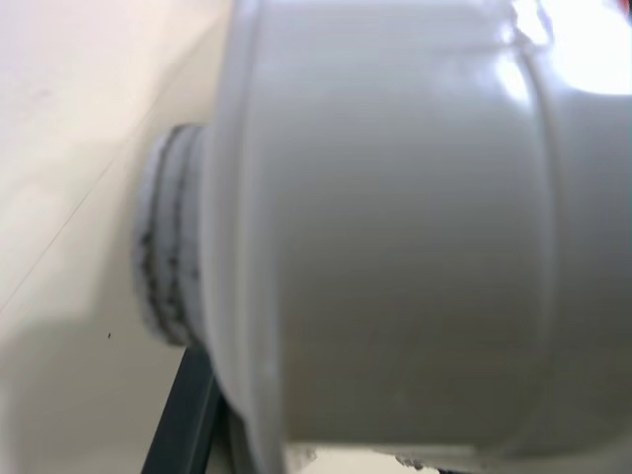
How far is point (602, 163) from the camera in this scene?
0.281 ft

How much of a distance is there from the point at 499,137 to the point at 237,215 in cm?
6.6

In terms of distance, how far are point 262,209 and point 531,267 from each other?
0.064 meters

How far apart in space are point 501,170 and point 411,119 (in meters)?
0.024

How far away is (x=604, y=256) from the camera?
0.083 m

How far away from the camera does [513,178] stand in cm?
8.9

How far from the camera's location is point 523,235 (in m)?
0.086

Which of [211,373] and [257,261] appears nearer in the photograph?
[211,373]

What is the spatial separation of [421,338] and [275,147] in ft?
0.194

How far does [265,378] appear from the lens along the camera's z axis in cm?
8.9

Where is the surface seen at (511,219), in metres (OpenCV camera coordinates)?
(0.044, -0.004, 0.087)

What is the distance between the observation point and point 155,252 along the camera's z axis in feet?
0.357

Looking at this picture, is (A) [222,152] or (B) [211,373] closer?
(B) [211,373]

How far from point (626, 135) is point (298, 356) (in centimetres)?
8.9

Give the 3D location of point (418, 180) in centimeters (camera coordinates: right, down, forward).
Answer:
(2.4, -1.4, 9.2)

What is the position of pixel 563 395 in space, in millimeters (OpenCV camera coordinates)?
(53, 34, 83)

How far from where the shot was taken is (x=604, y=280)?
0.270ft

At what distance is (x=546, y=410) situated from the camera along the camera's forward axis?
8.3cm

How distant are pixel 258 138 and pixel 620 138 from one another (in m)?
0.085

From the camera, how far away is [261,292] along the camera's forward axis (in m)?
0.094
